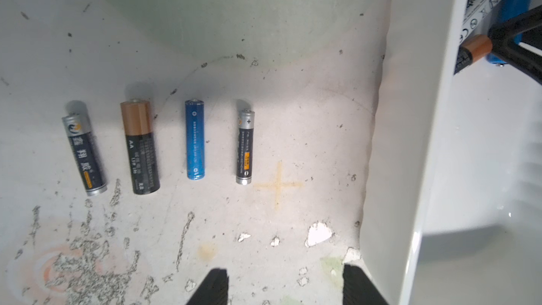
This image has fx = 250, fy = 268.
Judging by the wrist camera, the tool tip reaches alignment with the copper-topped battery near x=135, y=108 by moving up.
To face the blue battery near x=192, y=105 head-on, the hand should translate 2 inches to the left and 1 inch up.
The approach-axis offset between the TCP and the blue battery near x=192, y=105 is 3 inches.
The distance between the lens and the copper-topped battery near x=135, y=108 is 5 inches.
